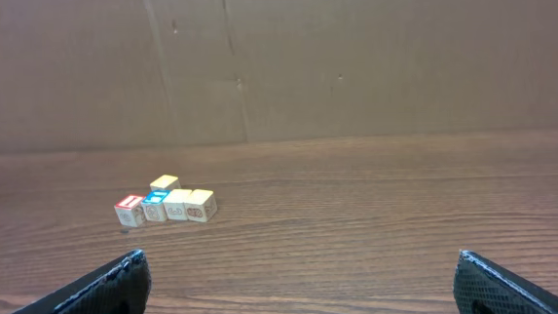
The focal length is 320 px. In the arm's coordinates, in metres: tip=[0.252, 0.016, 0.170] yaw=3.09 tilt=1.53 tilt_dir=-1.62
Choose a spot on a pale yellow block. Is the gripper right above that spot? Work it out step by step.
Pale yellow block: at (200, 202)
Going straight down, the gripper lands: below the image
Error right in the image: about -0.148 m
Error up in the image: about 0.269 m
Image right, in the arm's axes = (cos(yaw), sin(yaw)) = (cos(3.09), sin(3.09)) = (-0.999, 0.052)
Image up, in the arm's axes = (-sin(yaw), cos(yaw)) = (-0.052, -0.999)
Move = error right * image right + error up * image up = -0.148 * (-0.999, 0.052) + 0.269 * (-0.052, -0.999) = (0.134, -0.276) m
Target = tip + move = (0.252, 0.016) + (0.134, -0.276) = (0.386, -0.260) m
Length of the move = sqrt(0.134^2 + (-0.276)^2) = 0.307 m
Lined up (within 0.02 m)? 0.307 >= 0.02, so no
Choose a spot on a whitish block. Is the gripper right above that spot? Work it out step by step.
Whitish block: at (129, 208)
Going straight down, the gripper lands: below the image
Error right in the image: about -0.243 m
Error up in the image: about 0.265 m
Image right, in the arm's axes = (cos(yaw), sin(yaw)) = (cos(3.09), sin(3.09)) = (-0.999, 0.052)
Image up, in the arm's axes = (-sin(yaw), cos(yaw)) = (-0.052, -0.999)
Move = error right * image right + error up * image up = -0.243 * (-0.999, 0.052) + 0.265 * (-0.052, -0.999) = (0.229, -0.277) m
Target = tip + move = (0.252, 0.016) + (0.229, -0.277) = (0.481, -0.261) m
Length of the move = sqrt(0.229^2 + (-0.277)^2) = 0.359 m
Lined up (within 0.02 m)? 0.359 >= 0.02, so no
